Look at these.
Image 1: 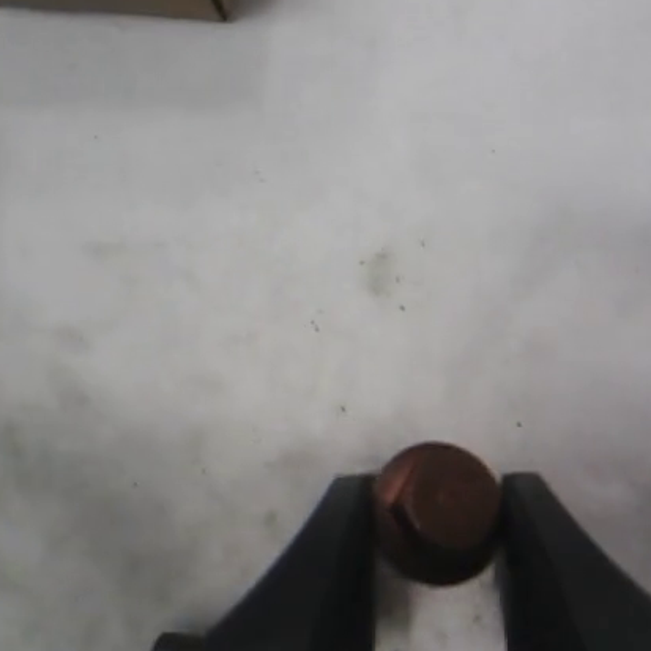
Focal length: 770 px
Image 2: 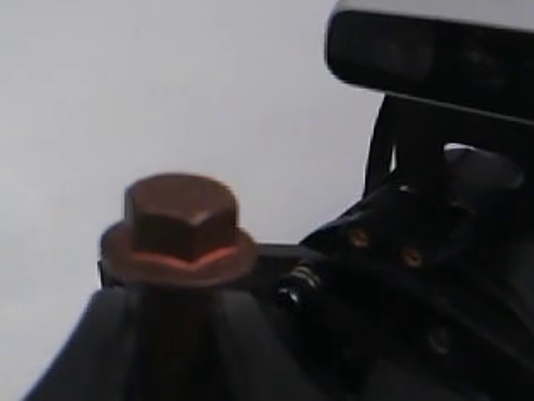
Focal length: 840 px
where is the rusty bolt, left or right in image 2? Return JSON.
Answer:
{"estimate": "left"}
